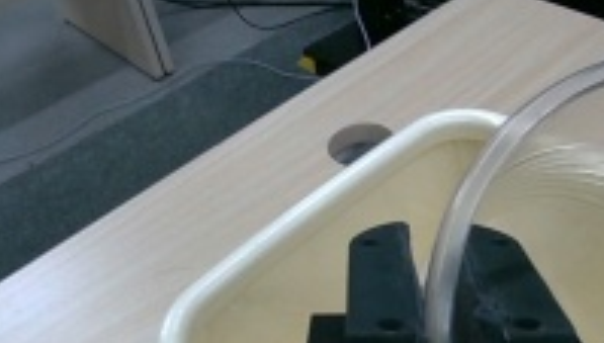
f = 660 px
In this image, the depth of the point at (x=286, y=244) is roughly 21.4 cm.
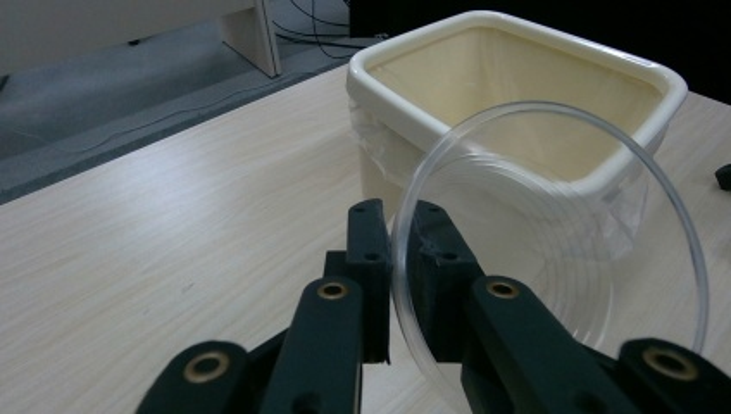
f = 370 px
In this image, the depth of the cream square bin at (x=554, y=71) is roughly 27.4 cm.
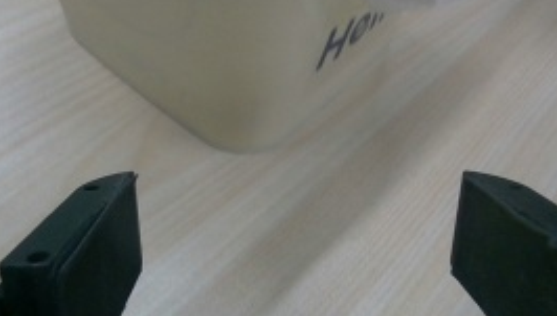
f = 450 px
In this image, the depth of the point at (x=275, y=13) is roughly 14.2 cm.
